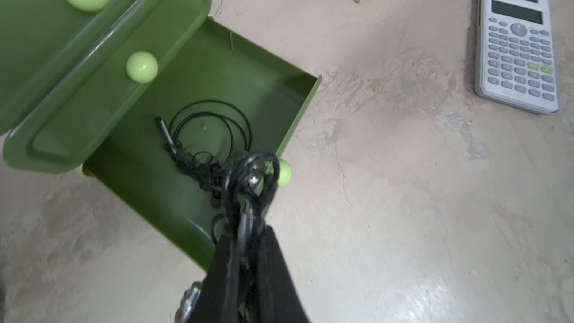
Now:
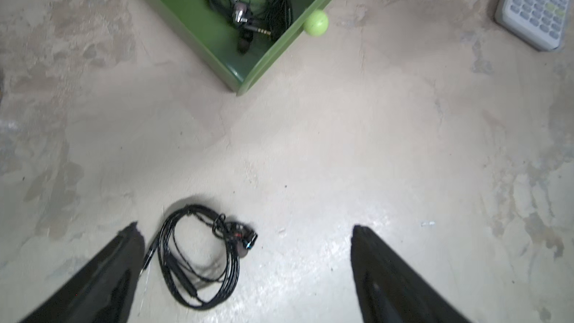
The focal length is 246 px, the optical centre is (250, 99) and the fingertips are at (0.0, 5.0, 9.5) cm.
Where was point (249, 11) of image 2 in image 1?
[216, 166]
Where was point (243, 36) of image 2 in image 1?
[213, 195]
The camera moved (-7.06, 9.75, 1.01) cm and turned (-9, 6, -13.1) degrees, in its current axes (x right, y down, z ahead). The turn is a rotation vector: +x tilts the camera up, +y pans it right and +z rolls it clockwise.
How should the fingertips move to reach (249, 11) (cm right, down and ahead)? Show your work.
In image 1: (216, 166)
Lens distortion: small, but non-square pixels can throw off triangulation
Depth by eye ≈ 25.0 cm
Right of the camera ≈ 0.0 cm
Down from the camera ≈ -8.3 cm
From the fingertips = (right, down, depth) - fingertips = (0.0, -8.3, 25.0) - (0.0, 5.0, 9.5) = (0.0, -13.3, 15.5) cm
If I closed now, would that point be between the fingertips? no
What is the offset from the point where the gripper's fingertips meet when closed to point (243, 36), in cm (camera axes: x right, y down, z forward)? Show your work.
In image 1: (213, 195)
Lens distortion: small, but non-square pixels can throw off triangulation
Depth by eye ≈ 24.9 cm
Right of the camera ≈ -0.7 cm
Down from the camera ≈ -5.9 cm
From the fingertips = (right, down, depth) - fingertips = (-0.7, -5.9, 24.9) - (0.0, 5.0, 9.5) = (-0.7, -10.9, 15.4) cm
If I closed now, would that point be between the fingertips? no
